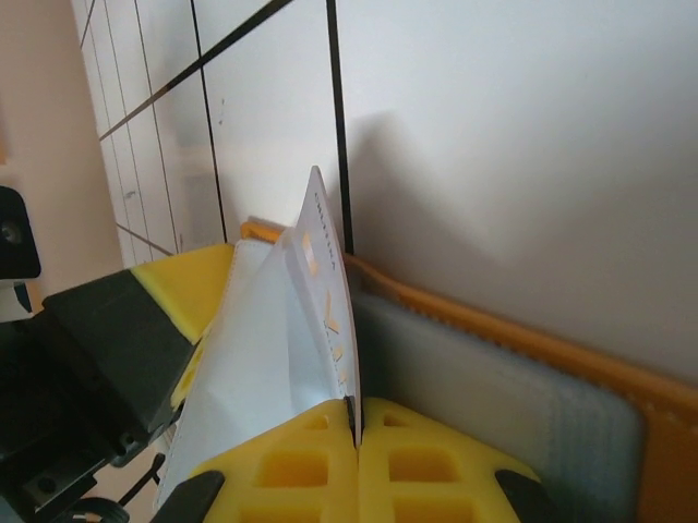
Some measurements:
**Question:** distance camera the whitish credit card located at (324, 274)
[A] 657 mm [B] 356 mm [C] 105 mm [D] 193 mm
**Answer:** C

**Question:** Find the depth of the surface at (177, 347).
[A] 27 mm [B] 150 mm [C] 48 mm [D] 85 mm
**Answer:** B

**Question:** What's the camera depth reading for the surface at (267, 408)?
[A] 61 mm [B] 291 mm [C] 134 mm
**Answer:** C

**Question:** The surface at (235, 45) — depth?
[A] 105 mm [B] 53 mm [C] 75 mm [D] 148 mm
**Answer:** D

**Question:** Compute the norm of the vector from the whitish credit card located at (324, 274) to the surface at (267, 340).
[A] 25 mm [B] 126 mm [C] 73 mm [D] 43 mm
**Answer:** D

**Question:** how far away is the surface at (522, 254) from the surface at (235, 45)
[A] 127 mm [B] 349 mm [C] 580 mm [D] 210 mm
**Answer:** A

**Question:** What is the depth value of the surface at (238, 465)?
[A] 12 mm [B] 21 mm [C] 37 mm [D] 64 mm
**Answer:** D

